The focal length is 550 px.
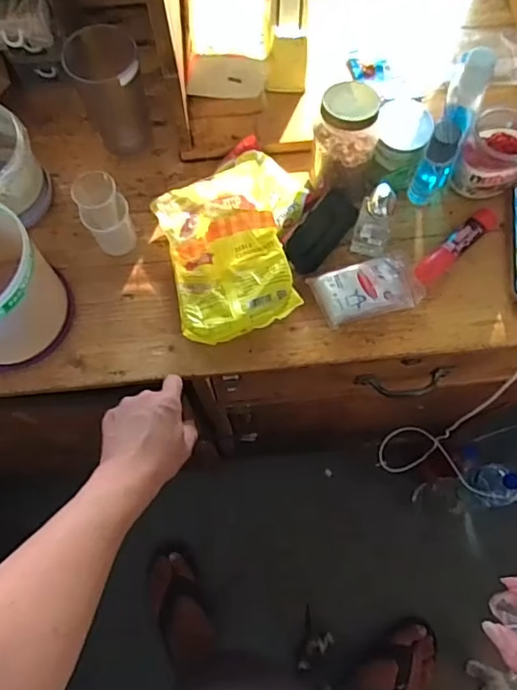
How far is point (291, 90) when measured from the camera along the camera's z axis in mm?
724

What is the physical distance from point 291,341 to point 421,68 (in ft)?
1.37

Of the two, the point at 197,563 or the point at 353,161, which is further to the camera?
the point at 197,563

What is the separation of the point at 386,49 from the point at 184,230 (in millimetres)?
389

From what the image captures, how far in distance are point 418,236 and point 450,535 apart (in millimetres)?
853

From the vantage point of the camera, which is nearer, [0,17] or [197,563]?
[0,17]

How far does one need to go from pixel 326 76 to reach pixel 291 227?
249 mm

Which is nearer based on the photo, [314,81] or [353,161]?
[353,161]

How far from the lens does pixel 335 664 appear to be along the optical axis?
123.3cm

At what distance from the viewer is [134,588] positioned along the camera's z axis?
1248 mm

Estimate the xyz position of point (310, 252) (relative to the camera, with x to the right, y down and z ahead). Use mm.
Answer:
(64, -115, 682)

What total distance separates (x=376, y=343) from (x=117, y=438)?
1.007 feet

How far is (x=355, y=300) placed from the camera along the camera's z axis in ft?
2.07

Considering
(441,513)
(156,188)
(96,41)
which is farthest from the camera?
(441,513)

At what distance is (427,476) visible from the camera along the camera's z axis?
4.318 feet

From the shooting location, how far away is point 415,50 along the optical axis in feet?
2.50

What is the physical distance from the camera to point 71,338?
2.136 feet

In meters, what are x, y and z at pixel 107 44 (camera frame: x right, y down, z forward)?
(-0.170, -0.338, 0.619)

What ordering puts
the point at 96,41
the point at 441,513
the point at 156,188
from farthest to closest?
the point at 441,513 → the point at 156,188 → the point at 96,41

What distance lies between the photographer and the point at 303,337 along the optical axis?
64.3 centimetres

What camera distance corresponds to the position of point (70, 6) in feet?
2.71

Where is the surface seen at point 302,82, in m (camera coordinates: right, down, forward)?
(0.057, -0.343, 0.719)

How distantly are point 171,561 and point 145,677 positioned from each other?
23.9 centimetres
